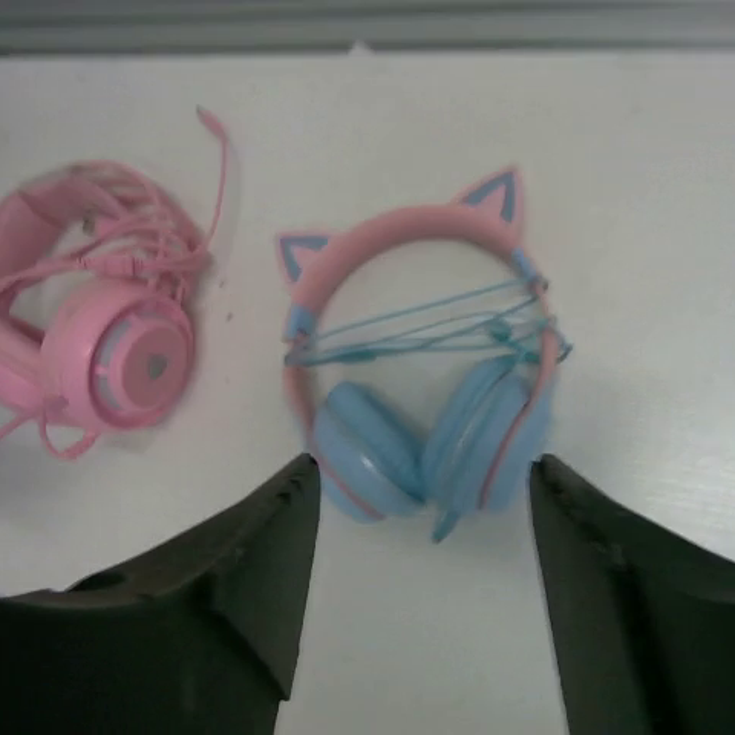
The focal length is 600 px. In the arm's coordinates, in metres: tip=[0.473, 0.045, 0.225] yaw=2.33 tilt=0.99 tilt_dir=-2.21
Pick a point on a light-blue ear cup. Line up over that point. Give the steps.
Light-blue ear cup: at (369, 450)
Spot straight below the gripper: (514, 456)
Offset right in the picture ≈ -0.076 m
Offset up in the picture ≈ 0.004 m
Picture right, in the arm's axes = (cos(yaw), sin(yaw)) = (cos(2.33), sin(2.33)) = (-0.688, 0.725)
Picture up, in the arm's axes = (-sin(yaw), cos(yaw)) = (-0.725, -0.688)
Move = offset right × picture right + offset up × picture up = -0.076 × (-0.688, 0.725) + 0.004 × (-0.725, -0.688) = (0.049, -0.058) m
New position = tip + move = (0.473, 0.045) + (0.049, -0.058) = (0.522, -0.013) m
Distance to move = √(0.049² + (-0.058)²) = 0.076 m
Lined up already (within 0.02 m)? 0.076 ≥ 0.02, so no
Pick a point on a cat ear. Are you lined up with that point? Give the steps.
Cat ear: at (495, 195)
Spot straight below the gripper: (514, 456)
Offset right in the picture ≈ -0.013 m
Offset up in the picture ≈ 0.168 m
Picture right, in the arm's axes = (cos(yaw), sin(yaw)) = (cos(2.33), sin(2.33)) = (-0.688, 0.725)
Picture up, in the arm's axes = (-sin(yaw), cos(yaw)) = (-0.725, -0.688)
Move = offset right × picture right + offset up × picture up = -0.013 × (-0.688, 0.725) + 0.168 × (-0.725, -0.688) = (-0.113, -0.125) m
New position = tip + move = (0.473, 0.045) + (-0.113, -0.125) = (0.360, -0.080) m
Distance to move = √((-0.113)² + (-0.125)²) = 0.169 m
Lined up (within 0.02 m)? 0.169 ≥ 0.02, so no
